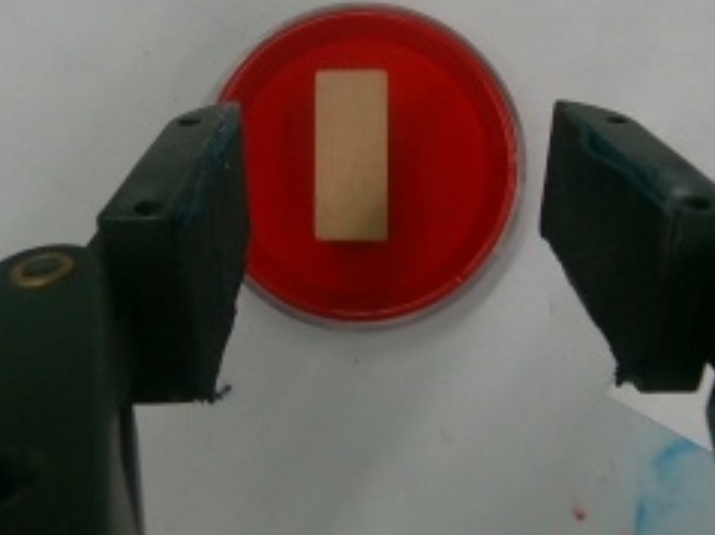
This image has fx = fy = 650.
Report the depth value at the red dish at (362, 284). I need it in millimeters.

Approx. 159 millimeters.

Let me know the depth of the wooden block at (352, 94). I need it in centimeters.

Approx. 13.7 centimeters.

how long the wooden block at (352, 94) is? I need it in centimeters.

Approx. 3.5 centimeters.

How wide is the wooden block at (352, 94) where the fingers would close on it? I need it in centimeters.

Approx. 1.4 centimeters.

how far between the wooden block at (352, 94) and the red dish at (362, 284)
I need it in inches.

Approx. 1.9 inches.

